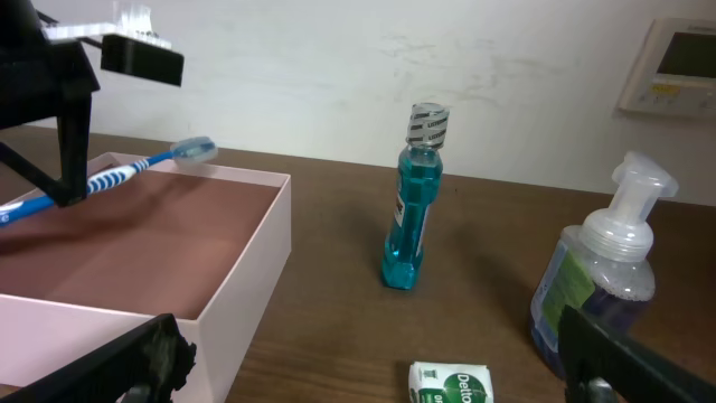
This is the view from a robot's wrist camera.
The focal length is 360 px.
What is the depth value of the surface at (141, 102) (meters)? approx. 0.622 m
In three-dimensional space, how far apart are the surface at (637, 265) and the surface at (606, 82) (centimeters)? approx. 39.5 cm
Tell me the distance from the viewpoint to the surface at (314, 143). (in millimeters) approx. 624 mm
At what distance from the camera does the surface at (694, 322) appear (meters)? approx. 0.355 m
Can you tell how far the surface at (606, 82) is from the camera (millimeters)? approx. 530 mm
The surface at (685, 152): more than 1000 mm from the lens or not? no
